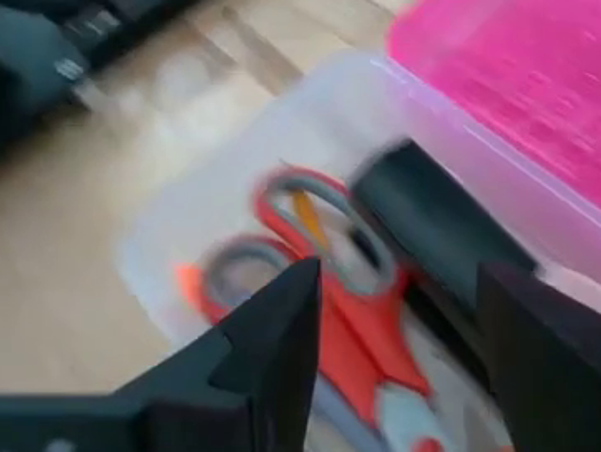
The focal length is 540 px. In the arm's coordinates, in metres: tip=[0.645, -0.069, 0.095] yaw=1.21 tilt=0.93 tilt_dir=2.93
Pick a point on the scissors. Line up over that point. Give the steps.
Scissors: pixel (356, 323)
Where the gripper would land: (439, 374)
Gap right in the image ≈ -0.024 m
Gap up in the image ≈ 0.013 m
Image right, in the arm's axes = (cos(yaw), sin(yaw)) = (cos(1.21), sin(1.21)) = (0.353, 0.936)
Image up, in the arm's axes = (-sin(yaw), cos(yaw)) = (-0.936, 0.353)
Move = gap right × image right + gap up × image up = -0.024 × (0.353, 0.936) + 0.013 × (-0.936, 0.353) = (-0.021, -0.018) m
Goal = tip + move = (0.645, -0.069) + (-0.021, -0.018) = (0.624, -0.087) m
Distance to move = √((-0.021)² + (-0.018)²) = 0.028 m
Lined up before moving (within 0.02 m)? 0.028 ≥ 0.02, so no
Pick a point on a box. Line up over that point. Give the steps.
Box: pixel (185, 246)
Where the gripper would land: (439, 374)
Gap right in the image ≈ -0.094 m
Gap up in the image ≈ 0.051 m
Image right, in the arm's axes = (cos(yaw), sin(yaw)) = (cos(1.21), sin(1.21)) = (0.353, 0.936)
Image up, in the arm's axes = (-sin(yaw), cos(yaw)) = (-0.936, 0.353)
Move = gap right × image right + gap up × image up = -0.094 × (0.353, 0.936) + 0.051 × (-0.936, 0.353) = (-0.081, -0.070) m
Goal = tip + move = (0.645, -0.069) + (-0.081, -0.070) = (0.564, -0.139) m
Distance to move = √((-0.081)² + (-0.070)²) = 0.107 m
Lined up before moving (within 0.02 m)? 0.107 ≥ 0.02, so no
